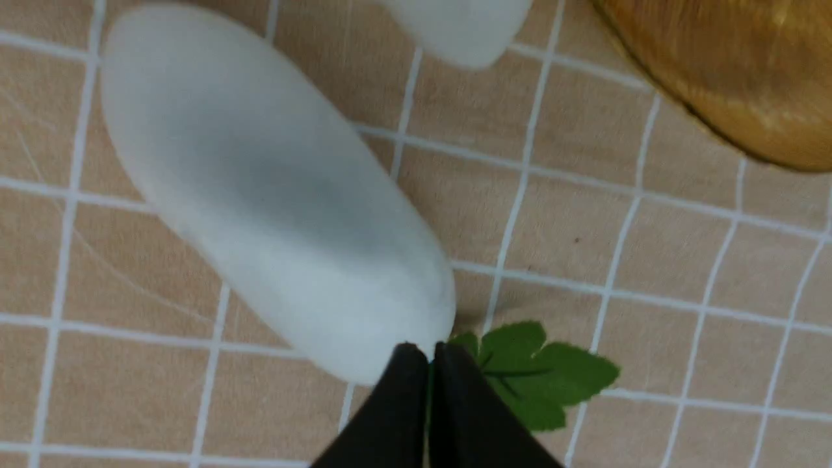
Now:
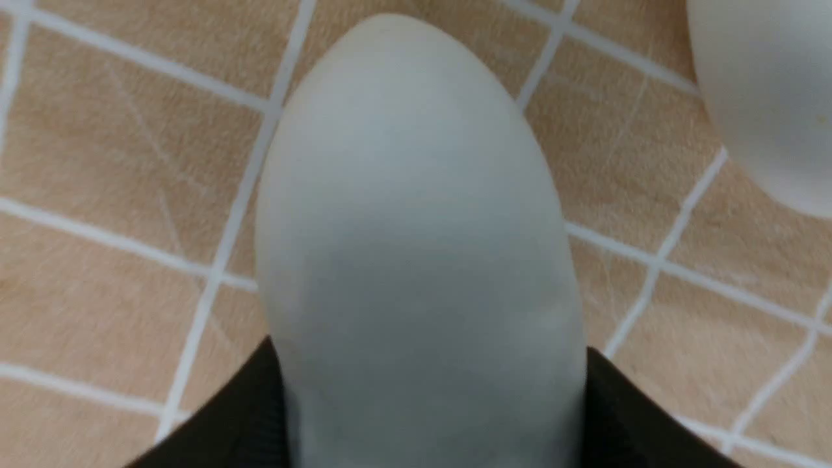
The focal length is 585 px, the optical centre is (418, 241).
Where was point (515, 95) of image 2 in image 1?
[262, 25]
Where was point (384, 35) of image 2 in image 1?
out of view
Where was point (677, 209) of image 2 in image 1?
[402, 94]
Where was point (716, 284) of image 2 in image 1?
[446, 146]
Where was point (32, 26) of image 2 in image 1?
out of view
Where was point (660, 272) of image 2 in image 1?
[404, 143]
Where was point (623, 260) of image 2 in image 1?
[373, 137]
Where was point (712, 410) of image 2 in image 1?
[472, 244]
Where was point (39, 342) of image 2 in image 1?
out of view
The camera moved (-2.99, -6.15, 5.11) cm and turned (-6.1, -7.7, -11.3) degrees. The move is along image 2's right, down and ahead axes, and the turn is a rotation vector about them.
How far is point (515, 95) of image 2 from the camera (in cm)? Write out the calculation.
In image 1: (262, 25)
Lens distortion: small
Corrected for the turn = (262, 25) rotated by (6.1, 7.7, 11.3) degrees = (390, -63)
Shift in y = -63 - 95 = -158 px
Pixels from centre = -63 - 241 = -304 px
Depth = (focal length * move down - pixels from centre * move ahead) / shift = (585 * (-6.15) - (-304) * 5.11) / (-158) = (-3597.75 - (-1553.44)) / (-158) = -2044.31 / (-158) = 12.9 cm
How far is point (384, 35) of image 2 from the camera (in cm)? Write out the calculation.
In image 1: out of view, so can't triangulate
Depth ~ 9.4 cm
